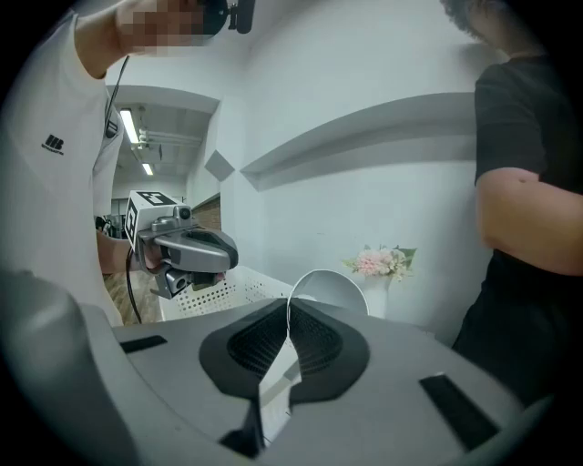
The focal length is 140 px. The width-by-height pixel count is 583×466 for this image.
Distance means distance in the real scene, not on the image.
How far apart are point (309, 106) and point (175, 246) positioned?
0.685m

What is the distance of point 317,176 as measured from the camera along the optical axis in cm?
68.3

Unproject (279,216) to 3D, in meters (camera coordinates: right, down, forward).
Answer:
(-0.080, -0.107, 0.939)

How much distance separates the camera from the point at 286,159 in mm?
823

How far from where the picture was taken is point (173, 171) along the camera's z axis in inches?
158.09

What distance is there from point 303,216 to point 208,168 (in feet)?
3.513

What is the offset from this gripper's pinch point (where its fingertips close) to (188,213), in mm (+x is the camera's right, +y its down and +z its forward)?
(-157, -82, 82)

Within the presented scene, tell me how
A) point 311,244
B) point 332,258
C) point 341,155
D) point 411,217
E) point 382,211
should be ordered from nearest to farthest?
point 411,217 < point 382,211 < point 341,155 < point 332,258 < point 311,244

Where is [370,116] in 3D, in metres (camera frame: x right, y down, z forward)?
(0.280, -0.404, 0.357)

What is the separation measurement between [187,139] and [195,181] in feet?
3.599

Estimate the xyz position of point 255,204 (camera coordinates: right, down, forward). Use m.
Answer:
(-0.289, -0.224, 1.094)

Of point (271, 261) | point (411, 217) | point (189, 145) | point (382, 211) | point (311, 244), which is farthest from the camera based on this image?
point (189, 145)

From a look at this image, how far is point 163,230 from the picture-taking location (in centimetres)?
15.1

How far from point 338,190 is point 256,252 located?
2.694 feet

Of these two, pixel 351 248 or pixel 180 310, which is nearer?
pixel 180 310

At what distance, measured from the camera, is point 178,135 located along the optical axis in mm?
2346

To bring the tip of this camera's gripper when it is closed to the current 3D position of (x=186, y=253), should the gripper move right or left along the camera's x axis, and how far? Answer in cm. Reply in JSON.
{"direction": "left", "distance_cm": 11.0}

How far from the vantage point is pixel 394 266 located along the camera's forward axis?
25.3cm

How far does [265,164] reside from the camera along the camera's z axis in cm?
88.6

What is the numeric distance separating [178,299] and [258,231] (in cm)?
86.9

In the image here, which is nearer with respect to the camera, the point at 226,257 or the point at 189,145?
the point at 226,257

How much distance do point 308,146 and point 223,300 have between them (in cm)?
77.9

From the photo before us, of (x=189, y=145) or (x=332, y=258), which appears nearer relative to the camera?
(x=332, y=258)

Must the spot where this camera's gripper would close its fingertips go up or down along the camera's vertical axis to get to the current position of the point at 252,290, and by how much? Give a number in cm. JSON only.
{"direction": "down", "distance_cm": 13.4}

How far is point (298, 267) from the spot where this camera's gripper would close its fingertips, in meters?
0.770

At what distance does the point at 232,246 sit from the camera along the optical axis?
0.159 m

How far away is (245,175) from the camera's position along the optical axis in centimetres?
101.7
